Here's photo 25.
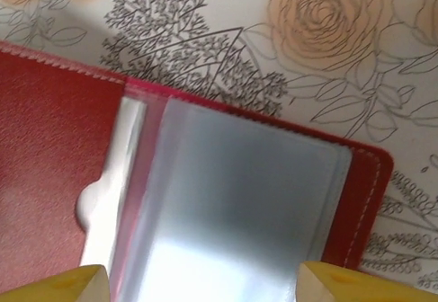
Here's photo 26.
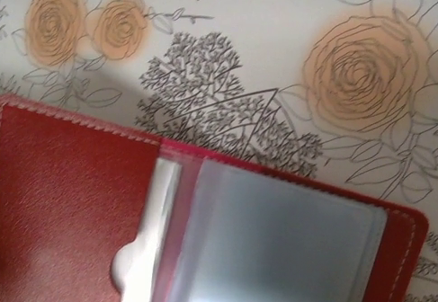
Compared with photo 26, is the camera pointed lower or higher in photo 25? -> Lower.
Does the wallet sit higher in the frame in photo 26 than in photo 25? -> No.
